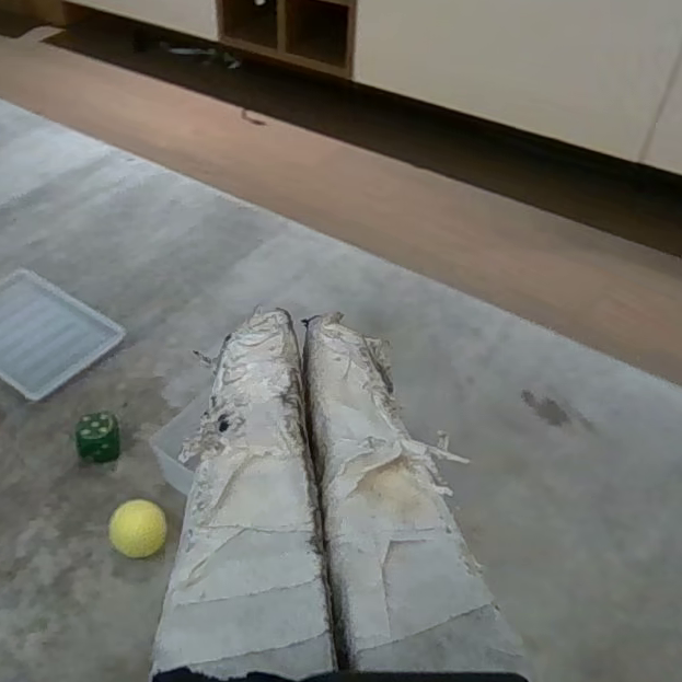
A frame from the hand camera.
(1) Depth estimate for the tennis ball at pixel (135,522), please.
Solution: Looks like 79.2cm.
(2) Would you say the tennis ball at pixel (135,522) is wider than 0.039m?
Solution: yes
